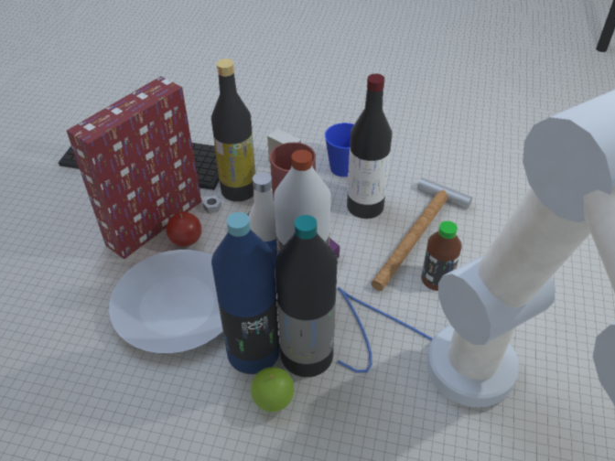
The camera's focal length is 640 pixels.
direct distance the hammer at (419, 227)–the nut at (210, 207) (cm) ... 41
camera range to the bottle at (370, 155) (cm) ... 117
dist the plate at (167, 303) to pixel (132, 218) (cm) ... 17
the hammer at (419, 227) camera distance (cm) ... 124
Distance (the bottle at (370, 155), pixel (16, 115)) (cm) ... 90
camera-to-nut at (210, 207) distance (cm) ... 129
